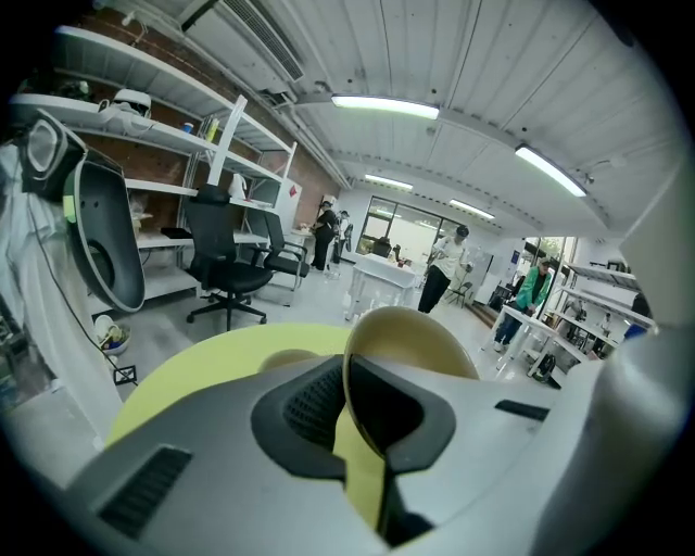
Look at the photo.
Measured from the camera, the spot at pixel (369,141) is 282.0 cm away.
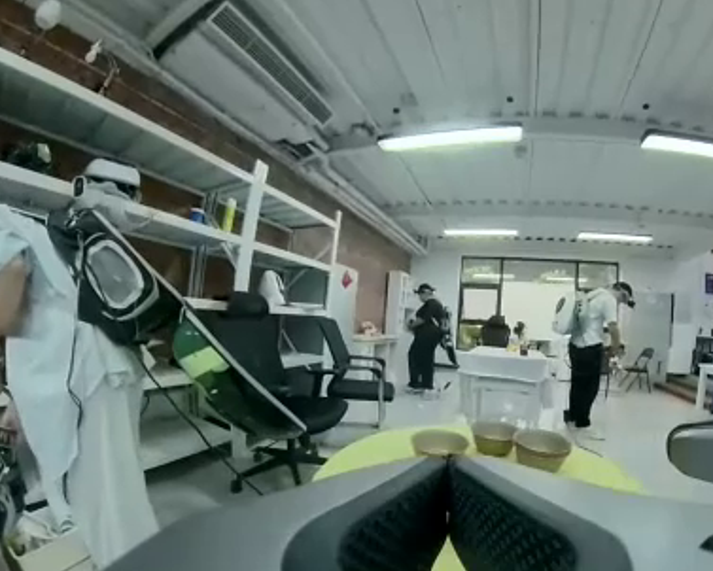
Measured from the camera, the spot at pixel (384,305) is 545.4 cm away.
